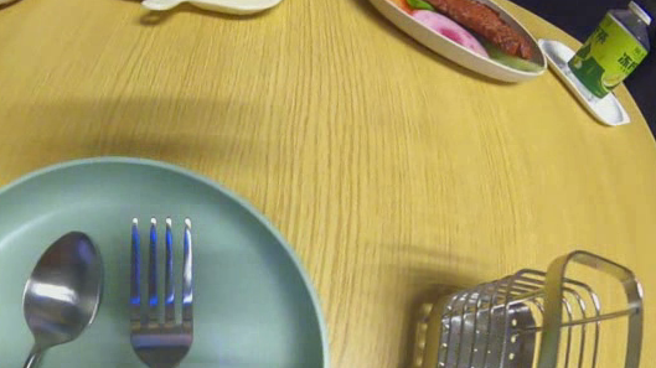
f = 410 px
From the camera, how far is the spoon located at (42, 328) (m)? Return JSON.
Answer: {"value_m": 0.134}
Compare the depth of the spot at pixel (404, 108) and the spot at pixel (206, 213). Which is farther? Return JSON.
Answer: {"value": "spot at pixel (404, 108)"}
How far are the spoon located at (42, 328) and the spot at pixel (39, 6) from each other (m)? Return JSON.
Answer: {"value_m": 0.327}
Check whether the distance from the camera to the spot at pixel (61, 211) exceeds 0.089m. Return JSON.
Answer: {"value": true}
